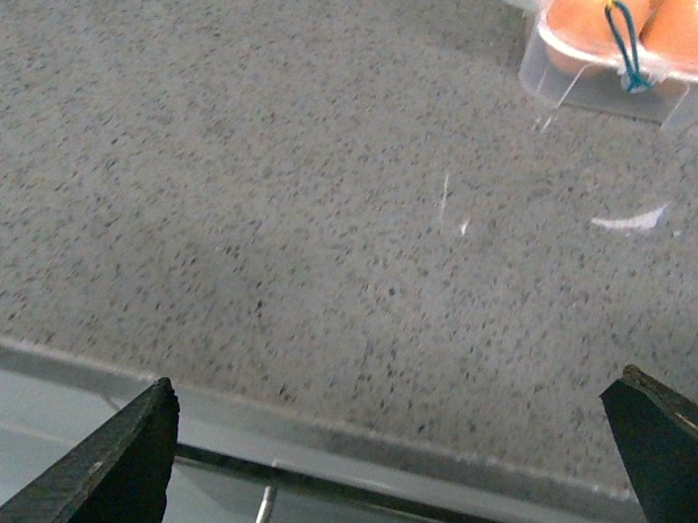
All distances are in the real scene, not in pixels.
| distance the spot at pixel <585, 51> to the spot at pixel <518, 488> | 19.0 cm. |
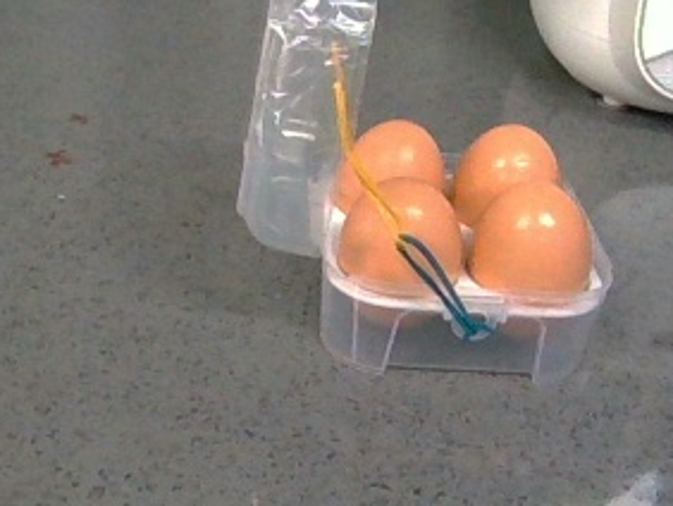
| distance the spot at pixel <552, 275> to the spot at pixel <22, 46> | 40.6 cm. |
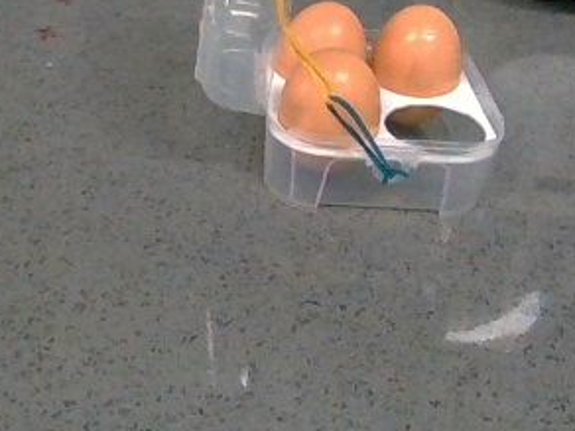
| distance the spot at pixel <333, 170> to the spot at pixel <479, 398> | 10.5 cm. |
